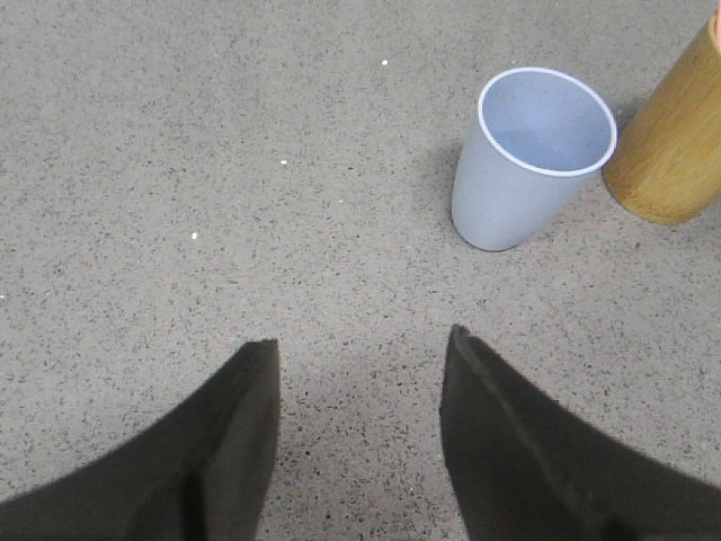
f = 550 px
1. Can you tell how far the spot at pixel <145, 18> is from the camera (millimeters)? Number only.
463
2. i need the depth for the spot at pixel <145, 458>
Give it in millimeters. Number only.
72
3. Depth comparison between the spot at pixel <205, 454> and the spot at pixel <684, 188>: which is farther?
spot at pixel <684, 188>
